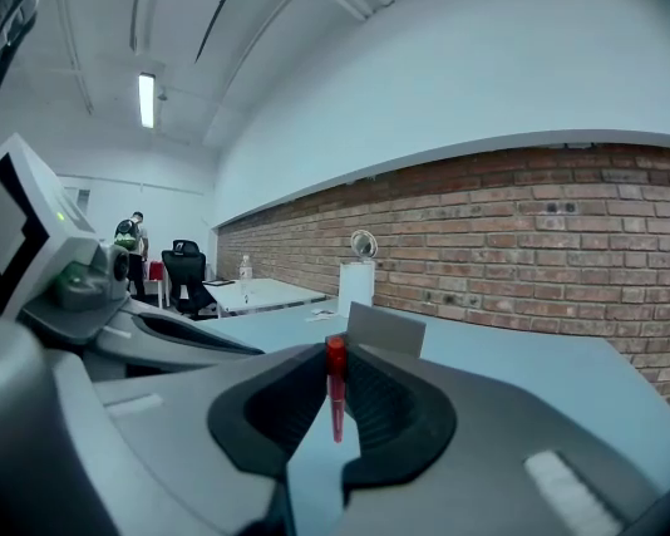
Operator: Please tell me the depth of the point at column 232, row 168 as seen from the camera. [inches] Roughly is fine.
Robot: ~93 in
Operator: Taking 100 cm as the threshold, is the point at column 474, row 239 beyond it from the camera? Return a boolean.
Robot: False
